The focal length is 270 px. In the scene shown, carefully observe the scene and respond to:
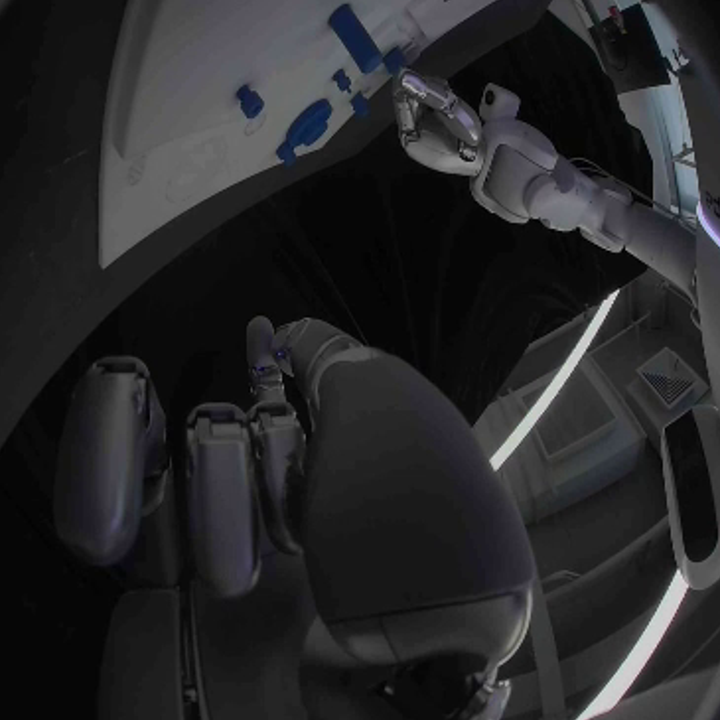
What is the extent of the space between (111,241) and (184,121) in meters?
0.10

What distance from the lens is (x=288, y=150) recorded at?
0.934 ft

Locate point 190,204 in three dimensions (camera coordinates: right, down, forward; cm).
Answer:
(-16.3, -12.9, 21.2)

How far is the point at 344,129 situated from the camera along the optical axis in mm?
405

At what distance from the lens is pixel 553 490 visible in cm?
159.7

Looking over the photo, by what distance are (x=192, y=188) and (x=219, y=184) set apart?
49 mm

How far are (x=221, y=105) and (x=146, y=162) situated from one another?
0.185 feet

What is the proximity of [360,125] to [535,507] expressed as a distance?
2.14 metres

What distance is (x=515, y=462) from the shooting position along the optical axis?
1.66m

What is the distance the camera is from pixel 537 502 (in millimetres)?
1622

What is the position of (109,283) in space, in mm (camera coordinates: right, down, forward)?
(-240, -68, 180)

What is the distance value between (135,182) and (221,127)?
2.94 inches

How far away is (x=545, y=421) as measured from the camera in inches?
64.61

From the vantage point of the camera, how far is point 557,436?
5.301 ft

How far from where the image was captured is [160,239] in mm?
221

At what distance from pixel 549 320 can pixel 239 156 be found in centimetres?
147.9

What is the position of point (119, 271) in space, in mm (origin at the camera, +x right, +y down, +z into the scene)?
(-229, -76, 184)

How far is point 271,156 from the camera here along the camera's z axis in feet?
0.94
